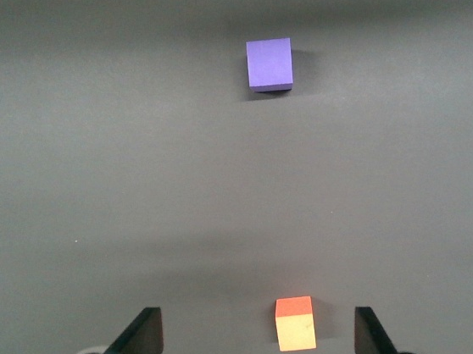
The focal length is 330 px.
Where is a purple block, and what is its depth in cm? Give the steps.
Pixel: (268, 57)
Endpoints: (247, 67), (290, 63)
Size in pixels = sqrt((290 - 247)^2 + (67 - 63)^2) = 43 px
True size ≈ 6.0 cm
Distance = focal length * true size / size in pixels = 330 * 6.0 / 43 = 46.0 cm
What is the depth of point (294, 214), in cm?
55.7
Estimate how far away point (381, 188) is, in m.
0.54
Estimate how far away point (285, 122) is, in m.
0.53
